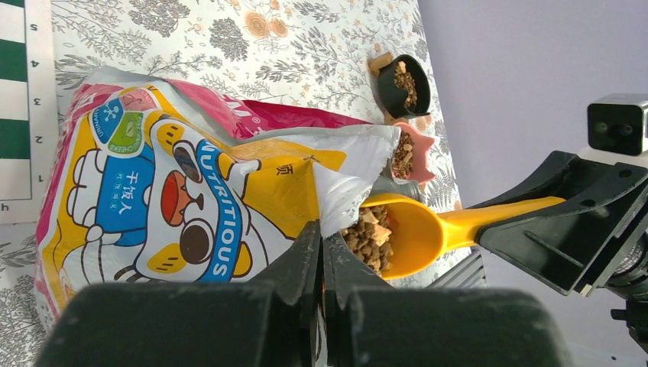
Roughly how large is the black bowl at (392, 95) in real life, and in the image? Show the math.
Actual span ≈ 12.4 cm
Opposite edges: (398, 57), (408, 118)
Apparent span = √((408 - 398)² + (118 - 57)²) = 62 px
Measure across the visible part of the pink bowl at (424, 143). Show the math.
Actual span ≈ 11.0 cm
Opposite edges: (412, 127), (425, 182)
Apparent span = √((425 - 412)² + (182 - 127)²) = 57 px
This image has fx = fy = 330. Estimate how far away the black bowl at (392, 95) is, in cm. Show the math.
Distance = focal length · actual span / apparent span = 330 · 12.4 / 62 = 66.0 cm
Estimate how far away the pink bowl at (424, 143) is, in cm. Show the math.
Distance = focal length · actual span / apparent span = 330 · 11.0 / 57 = 63.7 cm
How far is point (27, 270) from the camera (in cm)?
29.4
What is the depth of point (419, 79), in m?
0.696
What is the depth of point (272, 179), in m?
0.154
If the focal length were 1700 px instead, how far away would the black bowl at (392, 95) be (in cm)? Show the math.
Distance = focal length · actual span / apparent span = 1700 · 12.4 / 62 = 340.0 cm
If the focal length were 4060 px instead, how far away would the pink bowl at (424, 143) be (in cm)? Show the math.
Distance = focal length · actual span / apparent span = 4060 · 11.0 / 57 = 783.5 cm
